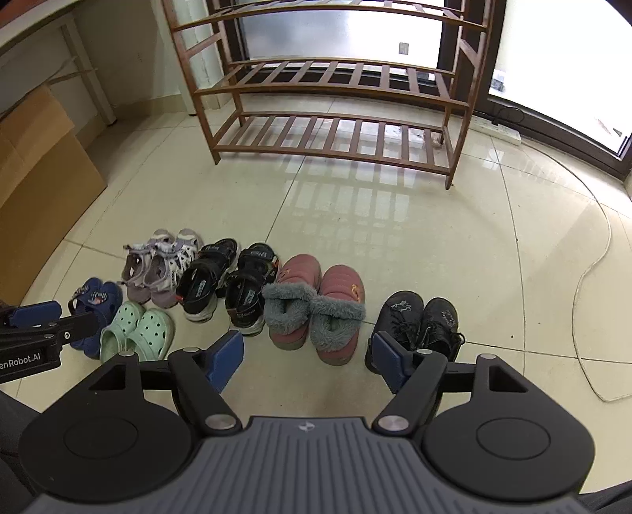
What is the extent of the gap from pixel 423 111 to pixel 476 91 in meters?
0.513

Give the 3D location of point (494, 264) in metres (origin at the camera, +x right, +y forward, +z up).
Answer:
(0.426, 0.579, 0.003)

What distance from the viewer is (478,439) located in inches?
1.80

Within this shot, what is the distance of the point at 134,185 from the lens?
2.754 feet

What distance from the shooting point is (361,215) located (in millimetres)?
677

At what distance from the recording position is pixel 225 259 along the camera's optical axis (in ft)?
1.926

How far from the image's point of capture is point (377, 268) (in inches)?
23.64

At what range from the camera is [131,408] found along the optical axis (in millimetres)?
53

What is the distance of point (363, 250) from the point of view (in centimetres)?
62.7

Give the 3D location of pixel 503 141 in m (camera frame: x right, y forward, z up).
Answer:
(0.709, 0.825, 0.452)

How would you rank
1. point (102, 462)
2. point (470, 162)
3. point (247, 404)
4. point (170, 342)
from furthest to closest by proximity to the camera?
point (470, 162) → point (170, 342) → point (247, 404) → point (102, 462)

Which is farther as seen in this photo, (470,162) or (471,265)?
(470,162)

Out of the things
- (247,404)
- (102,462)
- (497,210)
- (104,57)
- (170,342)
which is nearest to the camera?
(102,462)

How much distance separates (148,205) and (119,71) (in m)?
0.851

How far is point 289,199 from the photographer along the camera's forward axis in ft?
2.373

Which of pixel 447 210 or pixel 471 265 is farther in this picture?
pixel 447 210

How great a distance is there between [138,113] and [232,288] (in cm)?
122.2

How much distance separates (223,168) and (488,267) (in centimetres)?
76.2

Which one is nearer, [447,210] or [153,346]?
[153,346]

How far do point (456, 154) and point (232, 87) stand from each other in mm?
567

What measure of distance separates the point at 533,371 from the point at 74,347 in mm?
1023

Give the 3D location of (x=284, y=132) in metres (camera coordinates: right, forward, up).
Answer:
(-0.069, 0.806, 0.395)

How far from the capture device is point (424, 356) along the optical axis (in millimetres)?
93
